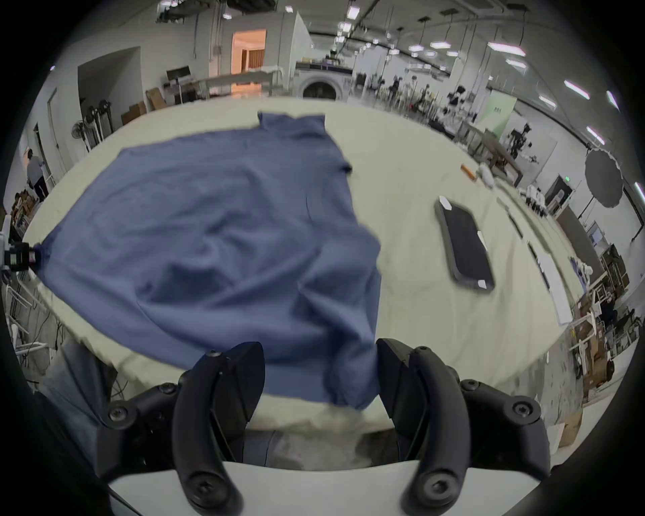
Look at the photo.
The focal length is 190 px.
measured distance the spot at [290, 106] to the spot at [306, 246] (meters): 0.696
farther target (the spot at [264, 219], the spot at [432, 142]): spot at [432, 142]
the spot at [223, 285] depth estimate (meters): 0.154
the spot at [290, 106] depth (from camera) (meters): 0.572
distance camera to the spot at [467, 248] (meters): 0.220
